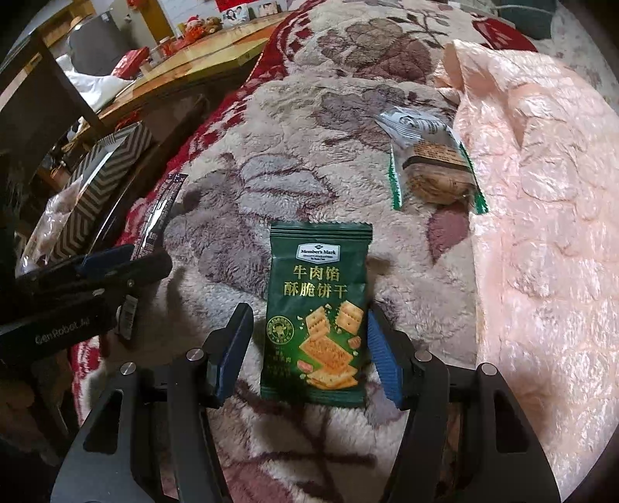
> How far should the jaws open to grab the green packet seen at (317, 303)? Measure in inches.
1.8 in
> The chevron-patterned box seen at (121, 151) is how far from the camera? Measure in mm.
209 mm
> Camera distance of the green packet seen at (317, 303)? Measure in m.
0.109 m
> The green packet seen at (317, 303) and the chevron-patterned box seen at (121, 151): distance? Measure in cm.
29.6 cm
